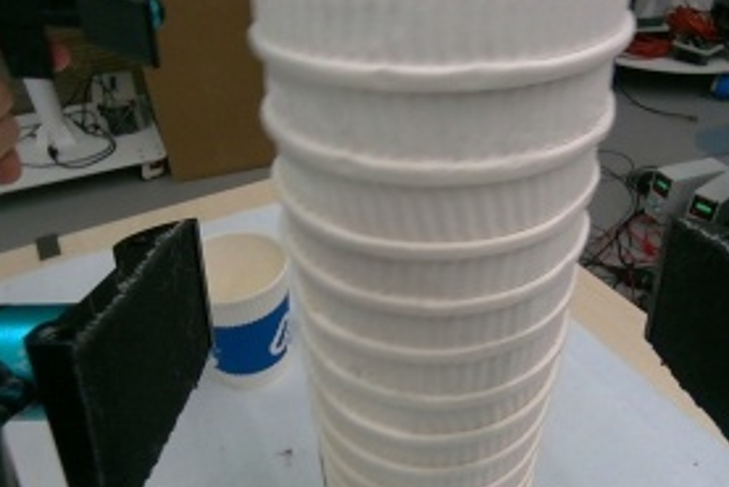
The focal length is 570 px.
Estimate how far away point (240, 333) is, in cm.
37.2
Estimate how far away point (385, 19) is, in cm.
8.8
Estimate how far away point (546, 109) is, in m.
0.098
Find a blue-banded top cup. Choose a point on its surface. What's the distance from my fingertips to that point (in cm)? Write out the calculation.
Where the fingertips would meet: pixel (429, 314), depth ~ 11.2 cm
Blue-banded top cup: pixel (246, 259), depth ~ 39.7 cm
Ahead = object depth - fingertip depth = 39.7 - 11.2 = 28.5 cm
Right of the fingertips ~ -10.4 cm
Down from the fingertips ~ -2.1 cm
Total distance = sqrt(ahead**2 + right**2 + down**2) = sqrt(28.5**2 + (-10.4)**2 + (-2.1)**2) = 30.4 cm
